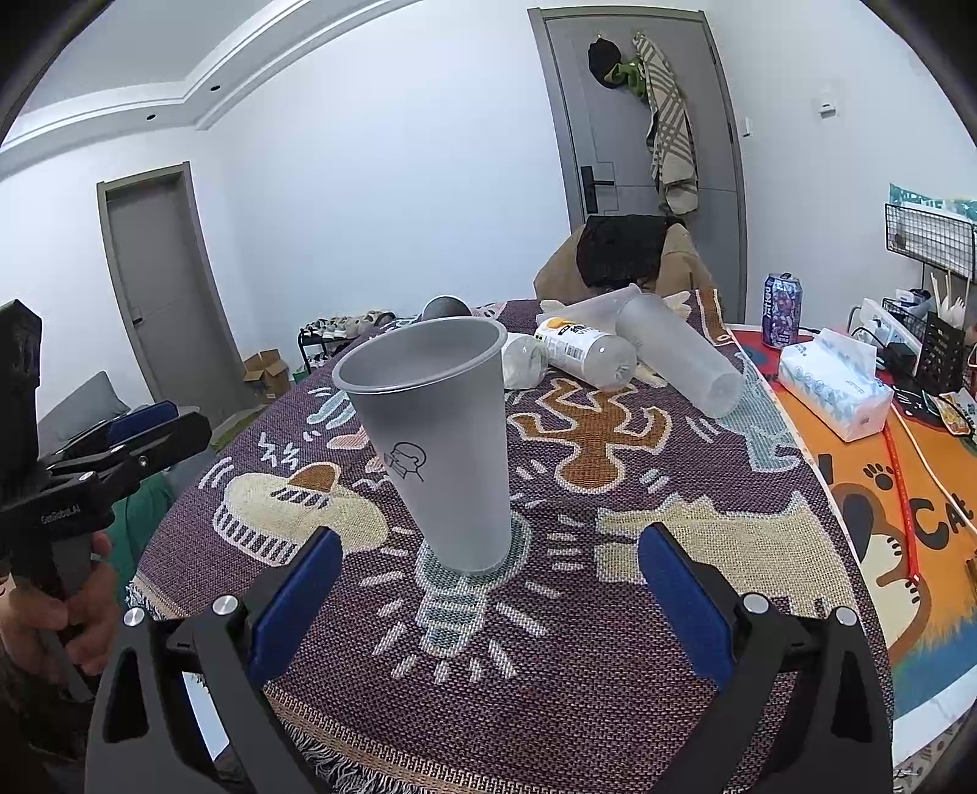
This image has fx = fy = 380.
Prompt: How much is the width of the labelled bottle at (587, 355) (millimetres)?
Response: Maybe 59 millimetres.

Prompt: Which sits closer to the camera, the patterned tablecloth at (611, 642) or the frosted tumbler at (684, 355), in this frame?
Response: Looks like the patterned tablecloth.

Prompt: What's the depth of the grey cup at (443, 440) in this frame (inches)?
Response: Close to 6.5 inches.

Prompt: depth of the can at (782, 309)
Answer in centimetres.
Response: I'd estimate 40.6 centimetres.

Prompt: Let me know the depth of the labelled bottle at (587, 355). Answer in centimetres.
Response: Estimated at 38.9 centimetres.

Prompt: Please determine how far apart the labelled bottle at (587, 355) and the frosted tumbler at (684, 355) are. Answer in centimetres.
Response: 10.7 centimetres or so.

